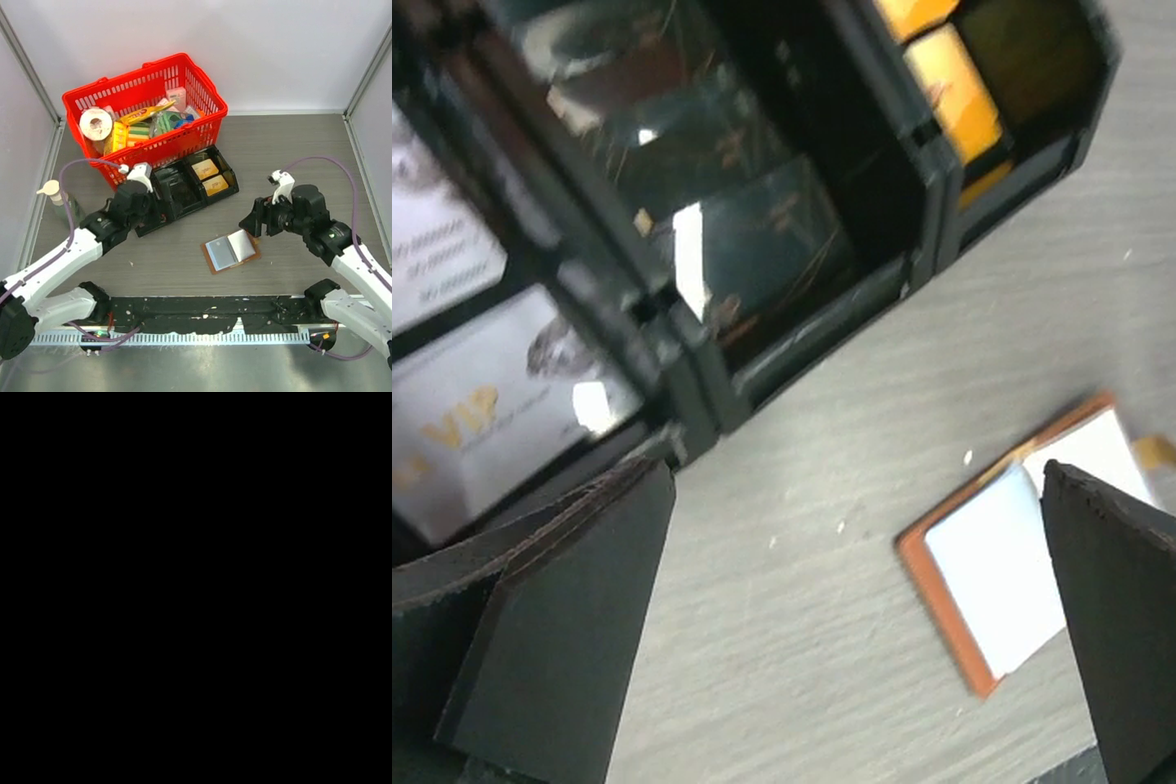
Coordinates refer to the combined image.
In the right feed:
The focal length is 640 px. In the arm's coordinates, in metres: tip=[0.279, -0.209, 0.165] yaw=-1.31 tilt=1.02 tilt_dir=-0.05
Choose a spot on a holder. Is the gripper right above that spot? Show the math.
Holder: at (998, 564)
Spot straight below the gripper: (705, 458)
Offset right in the image ≈ 0.153 m
Offset up in the image ≈ -0.057 m
Image right, in the arm's axes = (cos(yaw), sin(yaw)) = (cos(-1.31), sin(-1.31)) = (0.258, -0.966)
Image up, in the arm's axes = (-sin(yaw), cos(yaw)) = (0.966, 0.258)
Move = offset right × image right + offset up × image up = 0.153 × (0.258, -0.966) + (-0.057) × (0.966, 0.258) = (-0.016, -0.163) m
Target = tip + move = (0.279, -0.209) + (-0.016, -0.163) = (0.263, -0.372) m
Length of the move = √((-0.016)² + (-0.163)²) = 0.164 m
Lined up (within 0.02 m)? 0.164 ≥ 0.02, so no
